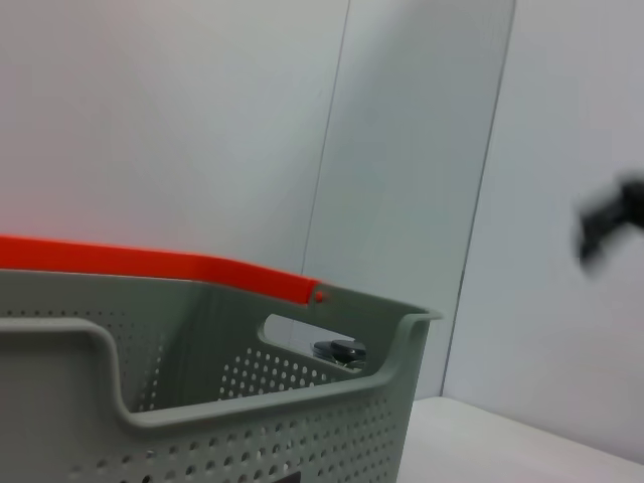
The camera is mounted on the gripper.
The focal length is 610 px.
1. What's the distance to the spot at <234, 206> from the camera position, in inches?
23.9 inches.
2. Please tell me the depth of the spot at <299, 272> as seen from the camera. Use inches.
27.3 inches.
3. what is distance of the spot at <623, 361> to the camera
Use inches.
33.6 inches.
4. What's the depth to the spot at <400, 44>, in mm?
754 millimetres.
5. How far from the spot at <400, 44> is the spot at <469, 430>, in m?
0.515 metres.
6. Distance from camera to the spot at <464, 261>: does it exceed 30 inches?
Yes.
